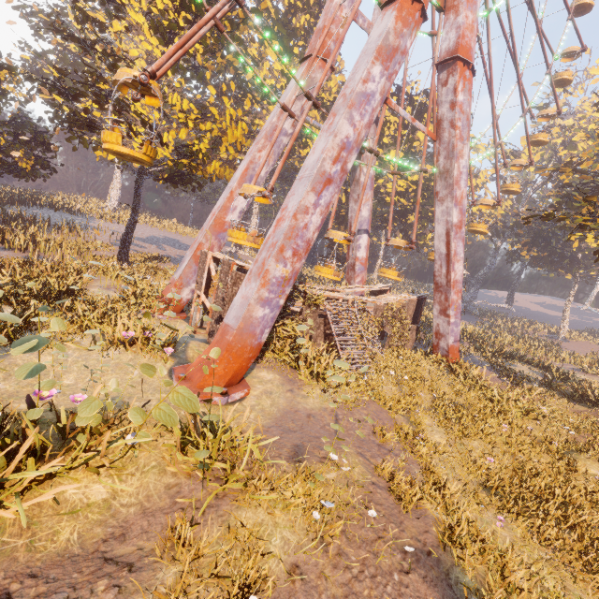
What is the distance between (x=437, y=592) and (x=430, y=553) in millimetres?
705

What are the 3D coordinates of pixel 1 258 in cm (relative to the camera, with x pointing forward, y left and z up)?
(1662, 1655, 226)

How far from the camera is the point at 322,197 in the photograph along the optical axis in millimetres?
10531

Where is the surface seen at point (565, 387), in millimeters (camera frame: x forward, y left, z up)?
(18859, -16767, -5569)

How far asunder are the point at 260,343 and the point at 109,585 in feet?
22.2

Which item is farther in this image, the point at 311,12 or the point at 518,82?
the point at 311,12

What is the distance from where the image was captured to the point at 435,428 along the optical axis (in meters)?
11.4

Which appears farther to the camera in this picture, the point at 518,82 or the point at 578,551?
the point at 518,82

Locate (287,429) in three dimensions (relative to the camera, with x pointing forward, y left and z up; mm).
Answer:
(8734, 341, -3780)

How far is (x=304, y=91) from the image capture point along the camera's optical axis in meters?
12.7

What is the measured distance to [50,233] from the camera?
85.0ft

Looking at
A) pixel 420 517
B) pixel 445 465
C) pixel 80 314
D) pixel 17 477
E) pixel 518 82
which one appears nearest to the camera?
pixel 17 477

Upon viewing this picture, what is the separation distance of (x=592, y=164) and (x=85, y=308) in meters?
40.4

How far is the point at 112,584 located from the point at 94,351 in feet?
26.2

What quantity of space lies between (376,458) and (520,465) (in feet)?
18.1

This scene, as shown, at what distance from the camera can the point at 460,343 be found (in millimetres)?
26547

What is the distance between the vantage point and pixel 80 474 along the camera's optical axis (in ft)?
18.0

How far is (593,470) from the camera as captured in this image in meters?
10.3

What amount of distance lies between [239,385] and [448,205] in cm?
1403

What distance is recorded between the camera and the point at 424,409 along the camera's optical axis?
41.8 ft

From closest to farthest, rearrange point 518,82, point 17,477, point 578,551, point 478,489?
point 17,477, point 578,551, point 478,489, point 518,82

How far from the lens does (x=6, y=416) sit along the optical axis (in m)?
5.91
